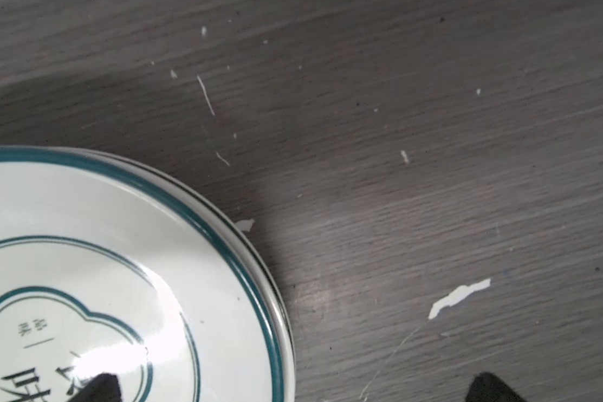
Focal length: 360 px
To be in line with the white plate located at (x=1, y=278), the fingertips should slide 0.11 m to the left.
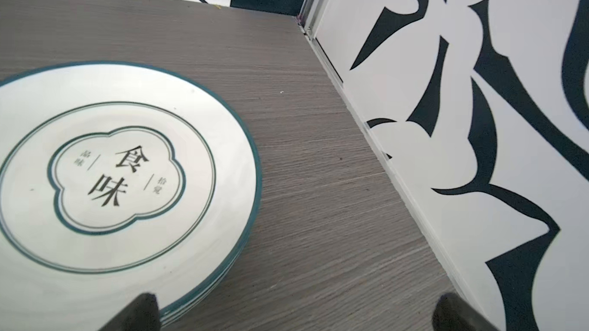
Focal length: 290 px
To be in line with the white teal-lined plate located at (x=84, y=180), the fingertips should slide 0.15 m to the left.
